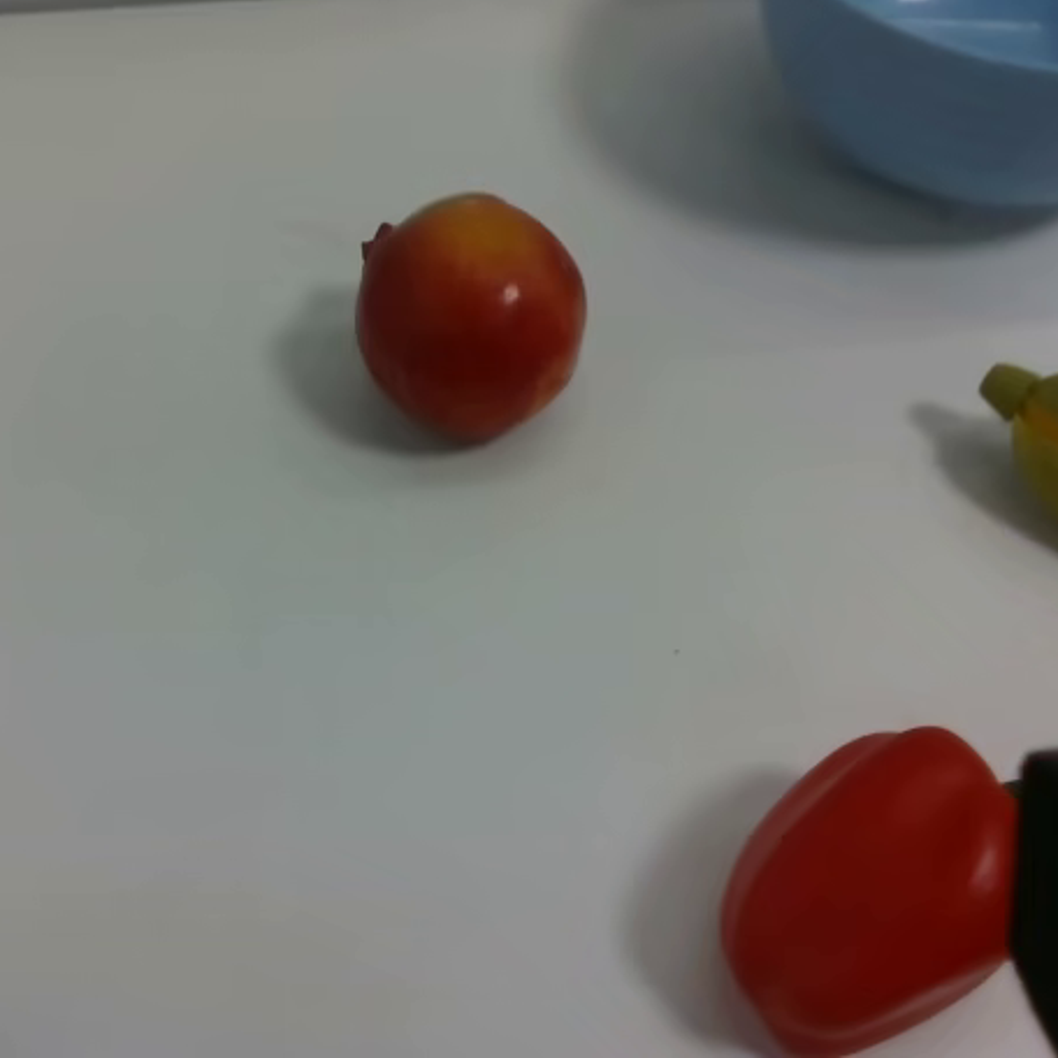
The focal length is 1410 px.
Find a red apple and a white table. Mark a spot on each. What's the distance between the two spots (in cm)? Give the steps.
Red apple: at (472, 314), depth ≈ 42.4 cm
White table: at (84, 618), depth ≈ 41.6 cm
Gap across the image ≈ 14.6 cm
Depth gap = 42.4 − 41.6 = 0.8 cm
Distance = √(gap across the image² + depth gap²) = √(14.6² + 0.8²) = 14.6 cm
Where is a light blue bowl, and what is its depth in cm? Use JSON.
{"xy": [968, 70], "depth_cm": 43.5}
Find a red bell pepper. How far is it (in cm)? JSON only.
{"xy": [868, 887], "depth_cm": 31.0}
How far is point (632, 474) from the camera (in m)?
0.455
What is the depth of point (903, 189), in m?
0.552
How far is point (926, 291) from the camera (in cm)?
51.3
